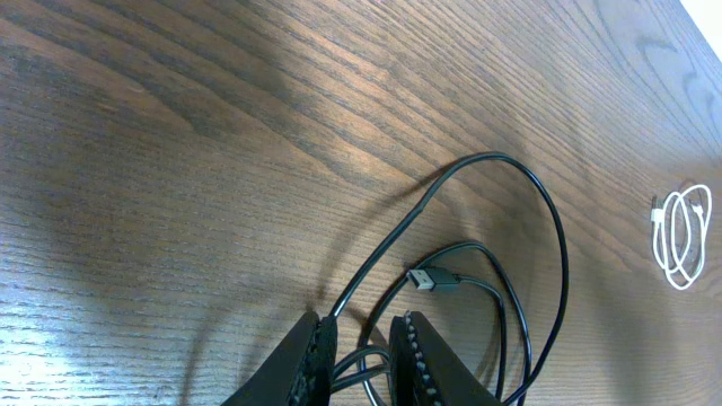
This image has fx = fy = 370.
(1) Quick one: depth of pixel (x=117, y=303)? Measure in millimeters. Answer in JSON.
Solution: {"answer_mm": 145}
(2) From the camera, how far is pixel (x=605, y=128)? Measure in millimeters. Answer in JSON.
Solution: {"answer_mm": 360}
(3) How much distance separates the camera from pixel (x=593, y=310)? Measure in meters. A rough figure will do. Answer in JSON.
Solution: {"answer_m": 0.35}
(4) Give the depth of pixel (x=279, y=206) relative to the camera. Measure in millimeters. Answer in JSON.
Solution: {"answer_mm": 181}
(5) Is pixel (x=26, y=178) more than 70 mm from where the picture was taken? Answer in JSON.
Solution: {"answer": true}
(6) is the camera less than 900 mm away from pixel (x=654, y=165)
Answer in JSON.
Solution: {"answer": true}
